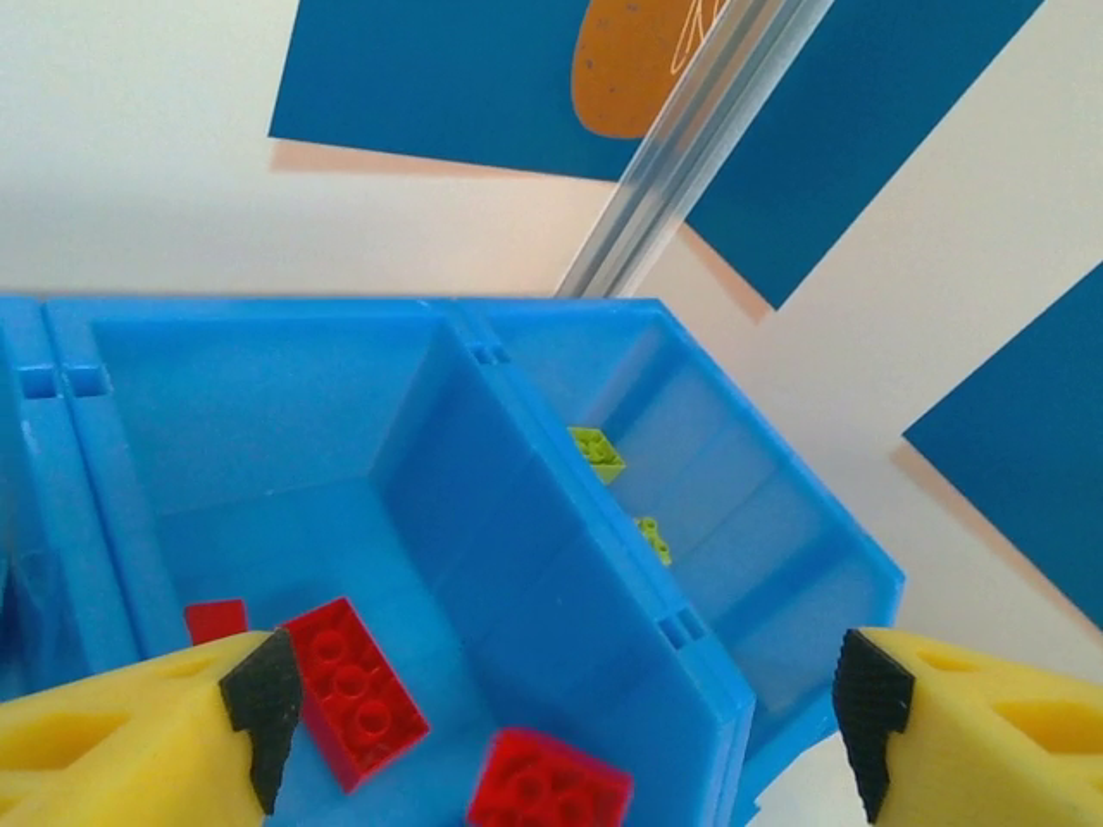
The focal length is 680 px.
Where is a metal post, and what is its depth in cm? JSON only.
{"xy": [690, 155], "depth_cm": 46.0}
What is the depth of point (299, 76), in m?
0.284
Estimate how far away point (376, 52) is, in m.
0.297
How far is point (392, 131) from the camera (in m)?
0.333
